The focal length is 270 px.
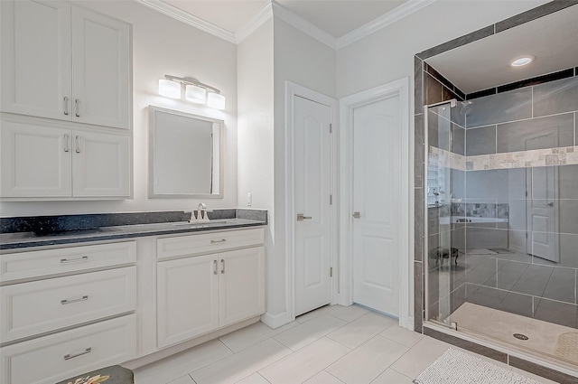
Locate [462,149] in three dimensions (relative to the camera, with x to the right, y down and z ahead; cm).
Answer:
(204, -50, 315)

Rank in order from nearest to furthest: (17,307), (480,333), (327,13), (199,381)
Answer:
(17,307) < (199,381) < (480,333) < (327,13)

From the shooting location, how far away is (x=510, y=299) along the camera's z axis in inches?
112

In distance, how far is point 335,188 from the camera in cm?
301

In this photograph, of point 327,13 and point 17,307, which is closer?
point 17,307

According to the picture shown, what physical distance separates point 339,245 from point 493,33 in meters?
2.26

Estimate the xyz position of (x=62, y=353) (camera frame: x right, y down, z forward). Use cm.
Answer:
(-129, 92, 153)

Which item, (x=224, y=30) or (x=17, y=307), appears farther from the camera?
(x=224, y=30)

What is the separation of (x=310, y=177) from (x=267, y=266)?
0.99 meters

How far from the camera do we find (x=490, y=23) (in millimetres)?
2002

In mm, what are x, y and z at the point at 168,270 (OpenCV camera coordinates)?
(-877, 572, 1958)

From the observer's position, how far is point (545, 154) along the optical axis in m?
2.79

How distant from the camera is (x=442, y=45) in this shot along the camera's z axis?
7.31ft

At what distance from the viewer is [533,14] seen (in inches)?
71.1

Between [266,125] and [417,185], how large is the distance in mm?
1498

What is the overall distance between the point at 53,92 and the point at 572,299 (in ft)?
15.0

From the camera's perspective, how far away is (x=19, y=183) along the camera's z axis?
62.4 inches

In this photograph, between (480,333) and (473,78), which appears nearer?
(480,333)

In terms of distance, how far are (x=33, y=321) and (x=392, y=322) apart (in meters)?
2.67

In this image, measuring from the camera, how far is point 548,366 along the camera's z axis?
1.73 metres

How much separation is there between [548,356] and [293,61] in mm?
3043

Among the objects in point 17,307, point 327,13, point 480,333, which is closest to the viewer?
point 17,307

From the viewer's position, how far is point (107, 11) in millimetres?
2176
